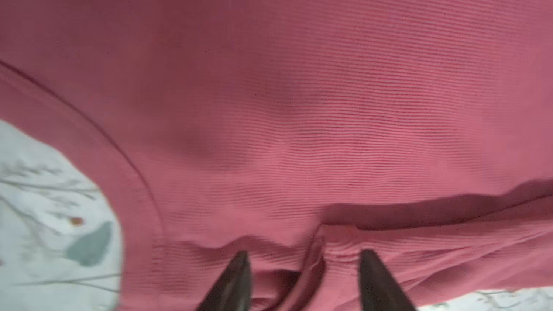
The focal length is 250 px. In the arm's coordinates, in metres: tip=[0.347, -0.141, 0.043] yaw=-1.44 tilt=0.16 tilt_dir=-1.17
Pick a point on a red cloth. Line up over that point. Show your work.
Red cloth: at (298, 75)
Where the gripper would land: (293, 190)
Error right in the picture ≈ 0.003 m
Error up in the picture ≈ 0.058 m
Picture right, in the arm's axes = (cos(yaw), sin(yaw)) = (cos(-1.44), sin(-1.44)) = (0.130, -0.991)
Picture up, in the arm's axes = (-sin(yaw), cos(yaw)) = (0.991, 0.130)
Move = error right · picture right + error up · picture up = 0.003 · (0.130, -0.991) + 0.058 · (0.991, 0.130) = (0.058, 0.005) m
Goal = tip + move = (0.347, -0.141) + (0.058, 0.005) = (0.405, -0.136) m
Distance to move = √(0.058² + 0.005²) = 0.058 m
Already lined up (within 0.02 m)? 0.058 ≥ 0.02, so no
